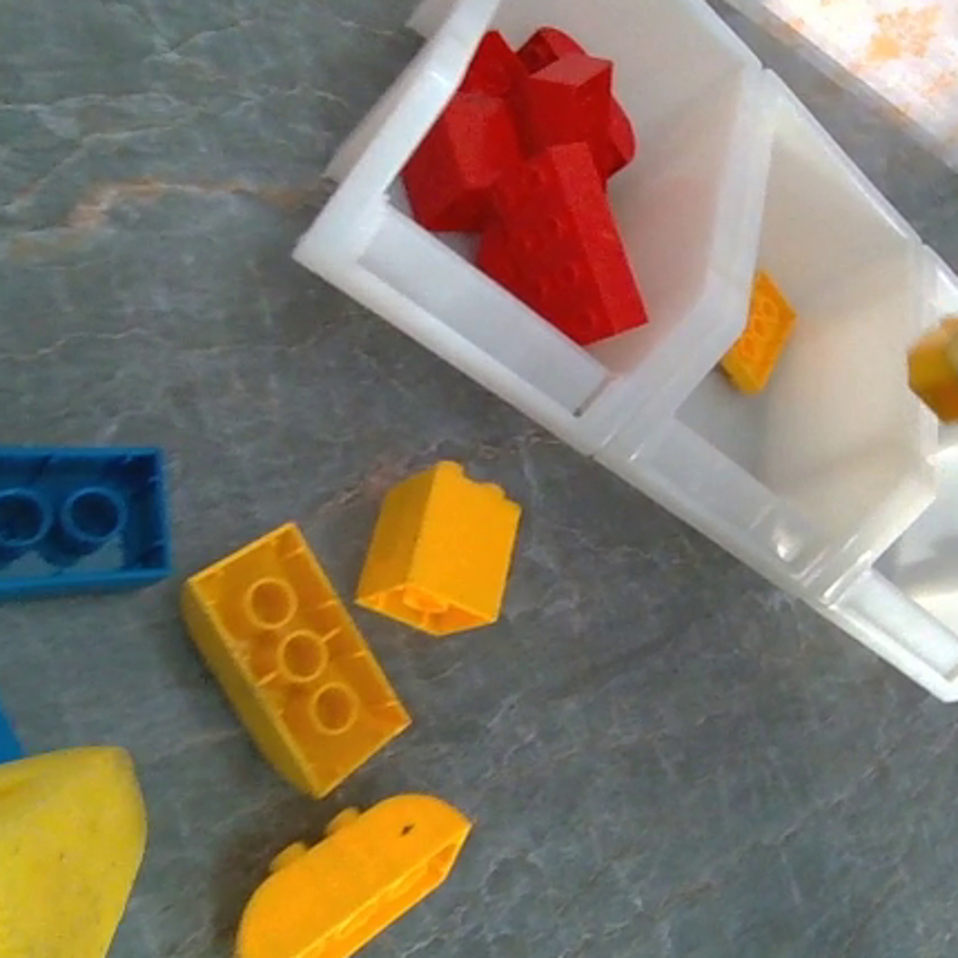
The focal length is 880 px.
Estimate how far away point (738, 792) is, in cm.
34.7
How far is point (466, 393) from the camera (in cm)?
31.4
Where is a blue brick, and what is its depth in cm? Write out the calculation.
Position in the image: (25, 522)
Edges: (42, 449), (51, 596)
Size in pixels = √((51 - 42)² + (596 - 449)²) = 147 px
Real size ≈ 3.3 cm
Depth = focal length × real size / size in pixels = 880 × 3.3 / 147 = 19.8 cm
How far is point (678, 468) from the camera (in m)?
0.317
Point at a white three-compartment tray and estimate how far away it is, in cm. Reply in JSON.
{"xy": [714, 214], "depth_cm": 31.0}
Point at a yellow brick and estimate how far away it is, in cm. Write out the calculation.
Position in the image: (284, 649)
Edges: (230, 557), (355, 770)
Size in pixels = √((355 - 230)² + (770 - 557)²) = 247 px
Real size ≈ 6.3 cm
Depth = focal length × real size / size in pixels = 880 × 6.3 / 247 = 22.4 cm
